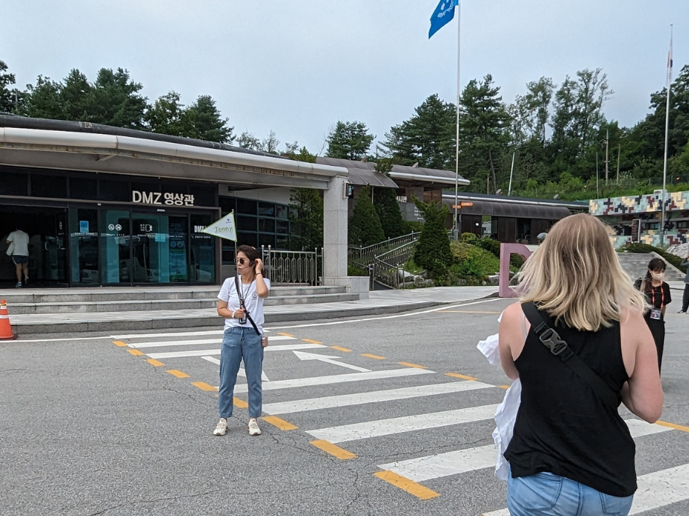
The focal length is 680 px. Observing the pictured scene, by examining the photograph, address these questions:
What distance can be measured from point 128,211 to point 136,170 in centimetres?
137

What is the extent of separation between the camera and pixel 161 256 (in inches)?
902

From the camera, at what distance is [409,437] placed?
249 inches

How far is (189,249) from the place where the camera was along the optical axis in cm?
2360

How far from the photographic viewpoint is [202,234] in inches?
932

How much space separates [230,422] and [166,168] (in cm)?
1625

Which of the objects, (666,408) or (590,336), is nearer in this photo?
(590,336)

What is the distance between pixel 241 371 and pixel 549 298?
8.14 meters

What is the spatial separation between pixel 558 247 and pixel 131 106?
236ft

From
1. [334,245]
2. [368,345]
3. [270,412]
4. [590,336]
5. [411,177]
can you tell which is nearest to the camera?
[590,336]

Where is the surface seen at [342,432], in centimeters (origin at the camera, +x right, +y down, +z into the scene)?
(-2, 173, 652)

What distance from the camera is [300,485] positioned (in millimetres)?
4958

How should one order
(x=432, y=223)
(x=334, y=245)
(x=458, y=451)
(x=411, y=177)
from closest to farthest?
1. (x=458, y=451)
2. (x=334, y=245)
3. (x=432, y=223)
4. (x=411, y=177)

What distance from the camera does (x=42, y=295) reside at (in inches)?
690

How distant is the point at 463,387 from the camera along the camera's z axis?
8723 millimetres

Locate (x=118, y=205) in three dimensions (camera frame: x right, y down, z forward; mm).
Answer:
(-7153, -1582, 21560)

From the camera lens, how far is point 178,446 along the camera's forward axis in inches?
236

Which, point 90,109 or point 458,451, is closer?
point 458,451

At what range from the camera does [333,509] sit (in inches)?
177

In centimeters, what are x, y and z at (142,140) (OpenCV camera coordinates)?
(-596, -340, 2027)

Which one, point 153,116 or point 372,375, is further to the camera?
point 153,116

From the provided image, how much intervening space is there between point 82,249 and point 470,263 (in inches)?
837

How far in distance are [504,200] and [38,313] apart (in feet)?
136
